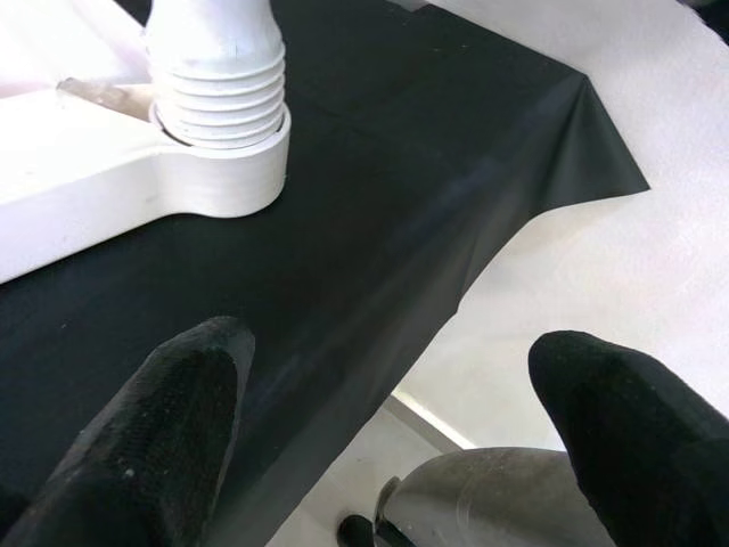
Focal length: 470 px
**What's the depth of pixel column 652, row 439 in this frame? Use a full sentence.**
Pixel column 652, row 439 sits 6.7 centimeters from the camera.

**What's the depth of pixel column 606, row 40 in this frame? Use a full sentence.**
Pixel column 606, row 40 sits 39.0 centimeters from the camera.

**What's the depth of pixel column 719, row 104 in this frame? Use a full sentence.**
Pixel column 719, row 104 sits 37.5 centimeters from the camera.

